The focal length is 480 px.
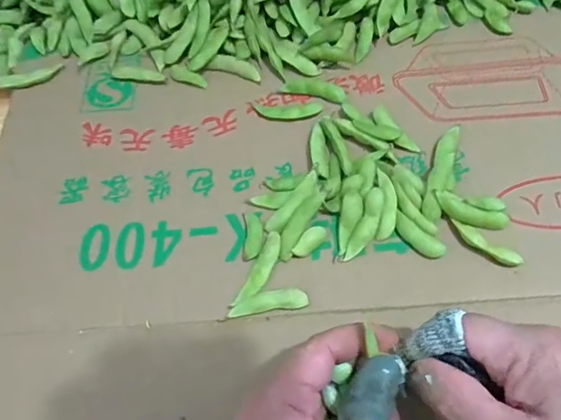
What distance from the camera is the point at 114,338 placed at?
0.972 ft

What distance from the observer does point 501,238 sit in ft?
1.017

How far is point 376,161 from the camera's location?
33.2cm

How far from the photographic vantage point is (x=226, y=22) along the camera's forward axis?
41.0 cm

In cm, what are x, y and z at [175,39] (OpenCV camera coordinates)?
(-8.7, -14.2, 40.8)

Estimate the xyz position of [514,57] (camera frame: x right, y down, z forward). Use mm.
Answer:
(192, -125, 387)

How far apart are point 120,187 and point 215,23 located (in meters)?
0.162

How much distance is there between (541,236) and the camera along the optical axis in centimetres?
30.6

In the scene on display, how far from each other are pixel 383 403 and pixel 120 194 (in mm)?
234

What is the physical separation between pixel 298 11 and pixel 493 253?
24.6 cm

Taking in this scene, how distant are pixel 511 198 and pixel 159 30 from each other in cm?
31.3

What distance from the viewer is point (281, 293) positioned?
0.975 ft

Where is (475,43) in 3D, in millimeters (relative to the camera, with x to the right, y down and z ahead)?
(164, -140, 398)

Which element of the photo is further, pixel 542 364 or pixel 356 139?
pixel 356 139

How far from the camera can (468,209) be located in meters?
0.308

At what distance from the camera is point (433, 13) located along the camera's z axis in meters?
0.405

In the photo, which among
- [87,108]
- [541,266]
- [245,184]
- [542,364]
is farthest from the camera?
[87,108]

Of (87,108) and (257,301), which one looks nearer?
(257,301)

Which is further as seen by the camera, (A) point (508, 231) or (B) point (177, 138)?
(B) point (177, 138)

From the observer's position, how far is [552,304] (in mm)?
285

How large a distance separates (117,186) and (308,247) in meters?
0.148

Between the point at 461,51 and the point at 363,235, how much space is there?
0.198 metres

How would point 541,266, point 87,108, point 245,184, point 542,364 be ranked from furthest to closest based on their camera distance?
1. point 87,108
2. point 245,184
3. point 541,266
4. point 542,364
